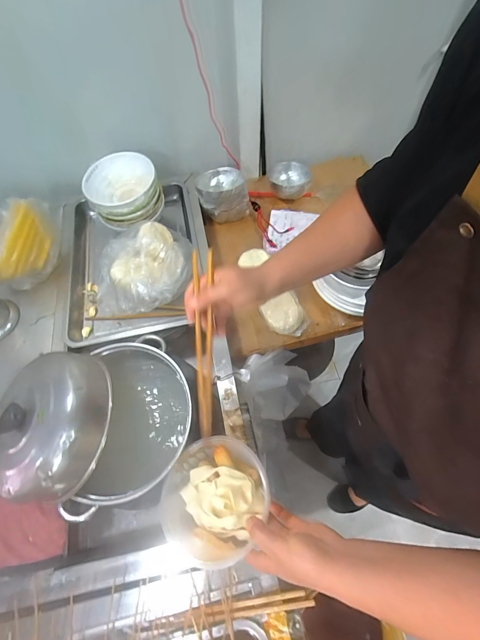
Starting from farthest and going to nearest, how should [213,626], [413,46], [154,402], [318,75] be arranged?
[413,46]
[318,75]
[154,402]
[213,626]

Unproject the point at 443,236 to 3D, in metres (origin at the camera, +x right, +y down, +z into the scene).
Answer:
(0.157, -0.065, 0.233)

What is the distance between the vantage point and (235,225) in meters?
0.957

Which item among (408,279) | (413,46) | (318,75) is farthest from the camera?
(413,46)

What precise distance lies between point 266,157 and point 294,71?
0.762 ft

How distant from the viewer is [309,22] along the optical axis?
2.716 feet

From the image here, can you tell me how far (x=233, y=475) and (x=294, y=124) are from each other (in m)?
1.048

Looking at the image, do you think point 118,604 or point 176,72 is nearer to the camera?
point 118,604

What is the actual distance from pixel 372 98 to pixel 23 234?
1.229m

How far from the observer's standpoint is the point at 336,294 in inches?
28.55

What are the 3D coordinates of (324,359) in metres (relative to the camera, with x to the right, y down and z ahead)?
(0.410, 0.191, 1.472)

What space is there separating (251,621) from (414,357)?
48.6 cm

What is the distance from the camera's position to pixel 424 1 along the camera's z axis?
3.262 feet

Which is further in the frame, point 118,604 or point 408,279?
point 118,604

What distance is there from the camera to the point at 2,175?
32.88 inches

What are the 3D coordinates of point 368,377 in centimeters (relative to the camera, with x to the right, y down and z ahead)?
(16.5, 7.4, 38.8)

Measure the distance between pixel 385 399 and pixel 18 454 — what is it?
0.554 meters

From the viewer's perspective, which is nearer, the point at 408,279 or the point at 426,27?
the point at 408,279

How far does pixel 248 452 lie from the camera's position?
1.611 feet

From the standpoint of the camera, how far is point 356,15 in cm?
92.8

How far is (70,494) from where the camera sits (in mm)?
487

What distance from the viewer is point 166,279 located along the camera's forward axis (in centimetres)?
64.6

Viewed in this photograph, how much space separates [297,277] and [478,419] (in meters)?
0.286
